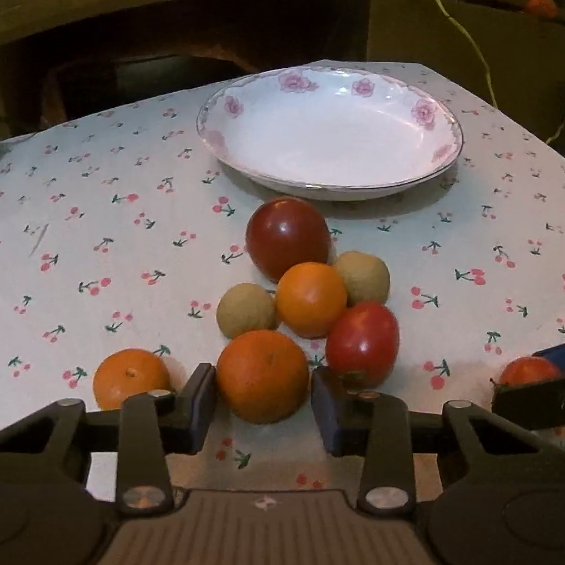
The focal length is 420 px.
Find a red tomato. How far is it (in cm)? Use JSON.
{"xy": [363, 343], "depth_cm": 15.5}
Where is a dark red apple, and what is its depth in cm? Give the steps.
Location: (288, 236)
Edge pixels: (246, 251), (325, 221)
Size in pixels = √((325 − 246)² + (251 − 221)²) = 85 px
True size ≈ 4.0 cm
Distance from the camera = focal length × true size / size in pixels = 420 × 4.0 / 85 = 19.8 cm
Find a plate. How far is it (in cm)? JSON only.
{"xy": [330, 134], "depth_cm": 29.6}
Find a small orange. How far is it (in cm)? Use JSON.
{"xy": [131, 376], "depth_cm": 14.6}
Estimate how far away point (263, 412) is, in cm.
14.5
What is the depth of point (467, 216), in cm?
23.8
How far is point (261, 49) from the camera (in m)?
0.440
